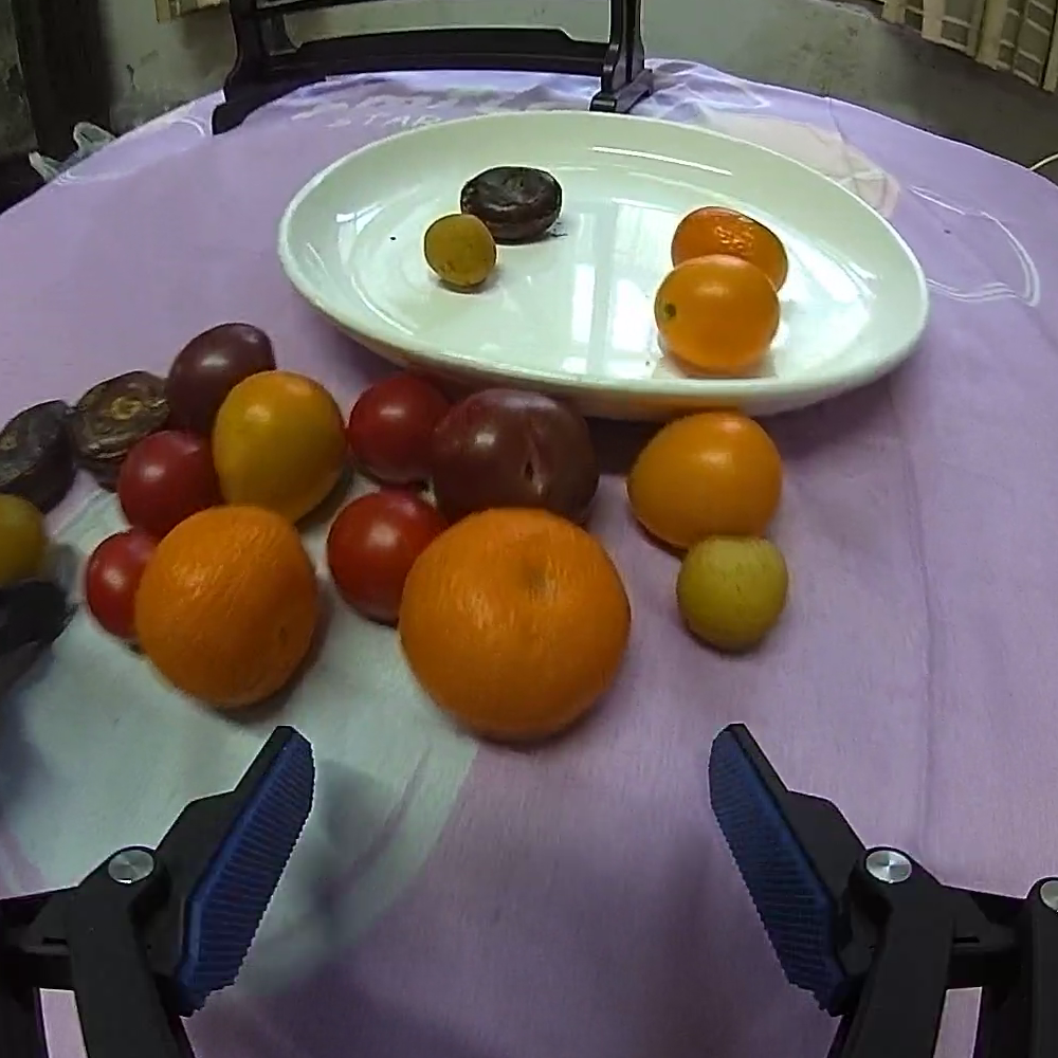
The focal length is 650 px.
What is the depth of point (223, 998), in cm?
10.3
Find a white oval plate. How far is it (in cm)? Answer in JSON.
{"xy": [560, 320], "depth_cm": 21.8}
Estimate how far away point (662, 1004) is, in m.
0.10
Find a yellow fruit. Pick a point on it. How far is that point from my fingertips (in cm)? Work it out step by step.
Where the fingertips would meet: pixel (518, 745), depth ≈ 12.9 cm
Yellow fruit: pixel (730, 586), depth ≈ 13.7 cm
Ahead = object depth - fingertip depth = 13.7 - 12.9 = 0.8 cm
Right of the fingertips ≈ 4.6 cm
Down from the fingertips ≈ -3.2 cm
Straight-line distance = √(ahead² + right² + down²) = √(0.8² + 4.6² + (-3.2)²) = 5.7 cm
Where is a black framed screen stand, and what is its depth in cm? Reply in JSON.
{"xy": [272, 66], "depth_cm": 44.8}
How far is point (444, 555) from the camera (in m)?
0.12
